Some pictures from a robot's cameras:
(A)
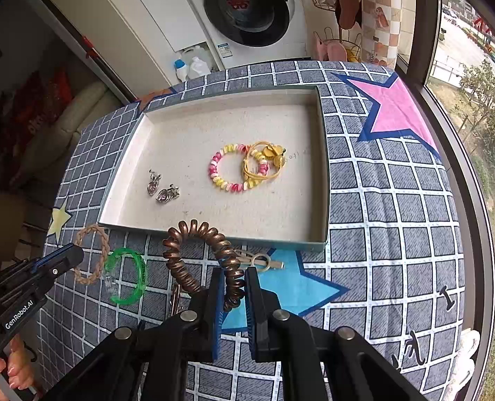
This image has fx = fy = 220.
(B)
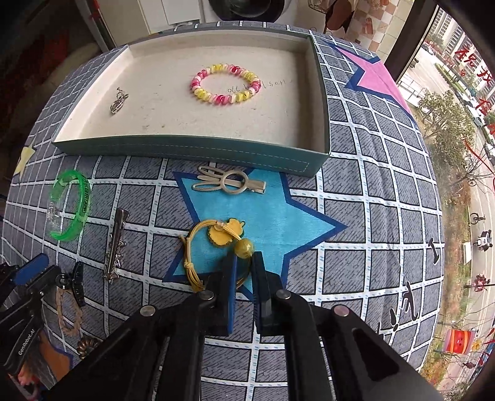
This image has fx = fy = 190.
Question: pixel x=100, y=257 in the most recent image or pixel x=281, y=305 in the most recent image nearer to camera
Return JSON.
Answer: {"result": "pixel x=281, y=305 in the most recent image"}

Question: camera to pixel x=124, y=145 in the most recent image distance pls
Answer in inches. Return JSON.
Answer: {"result_in": 5.1}

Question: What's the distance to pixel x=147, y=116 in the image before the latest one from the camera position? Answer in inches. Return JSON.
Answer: {"result_in": 13.0}

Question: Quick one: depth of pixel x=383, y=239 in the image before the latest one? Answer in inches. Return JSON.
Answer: {"result_in": 7.2}

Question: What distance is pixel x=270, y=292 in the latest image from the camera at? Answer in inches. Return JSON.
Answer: {"result_in": 3.3}

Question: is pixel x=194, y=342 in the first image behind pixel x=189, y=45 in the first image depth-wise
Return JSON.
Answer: {"result": false}

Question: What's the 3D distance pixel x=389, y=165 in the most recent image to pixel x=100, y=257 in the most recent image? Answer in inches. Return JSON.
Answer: {"result_in": 11.1}

